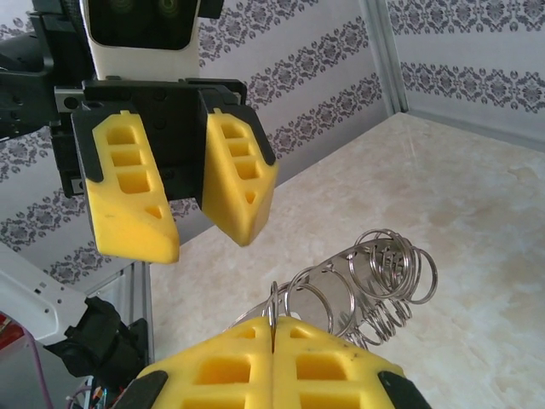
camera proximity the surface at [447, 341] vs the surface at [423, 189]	The surface at [447, 341].
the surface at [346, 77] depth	0.80 metres.
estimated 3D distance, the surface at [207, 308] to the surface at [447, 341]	0.37 metres.
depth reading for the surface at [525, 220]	0.45 metres.
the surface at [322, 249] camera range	0.57 metres.
